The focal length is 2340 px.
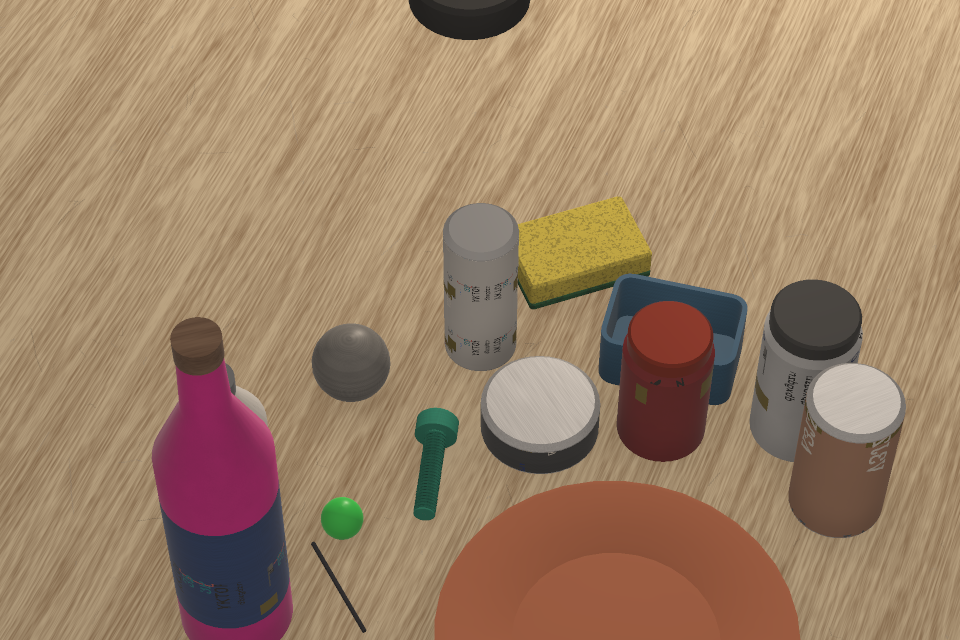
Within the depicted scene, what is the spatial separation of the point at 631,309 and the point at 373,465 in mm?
232

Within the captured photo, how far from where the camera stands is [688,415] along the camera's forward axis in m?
1.625

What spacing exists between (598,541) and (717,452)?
11.9cm

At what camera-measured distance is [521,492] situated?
1653 millimetres

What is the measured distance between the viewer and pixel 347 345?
1.663m

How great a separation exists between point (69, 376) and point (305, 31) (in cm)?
39.2

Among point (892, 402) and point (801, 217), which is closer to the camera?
point (892, 402)

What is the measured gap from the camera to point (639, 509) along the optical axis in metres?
1.629

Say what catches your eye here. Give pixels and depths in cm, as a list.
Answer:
- sponge [579,252]: 175.6 cm
- can [480,286]: 163.8 cm

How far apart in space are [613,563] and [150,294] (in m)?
0.417

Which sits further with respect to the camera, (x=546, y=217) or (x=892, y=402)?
(x=546, y=217)

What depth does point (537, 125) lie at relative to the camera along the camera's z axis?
1874mm

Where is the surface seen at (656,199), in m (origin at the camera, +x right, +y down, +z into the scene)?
(0.138, -0.094, 1.825)

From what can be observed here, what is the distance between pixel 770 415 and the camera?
163.6 cm

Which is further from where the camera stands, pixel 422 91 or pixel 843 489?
pixel 422 91

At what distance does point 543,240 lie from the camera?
176.3 cm

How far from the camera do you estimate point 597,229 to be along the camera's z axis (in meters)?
1.770

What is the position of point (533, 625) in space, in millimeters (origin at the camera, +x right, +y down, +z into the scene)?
(36, 206, 1580)
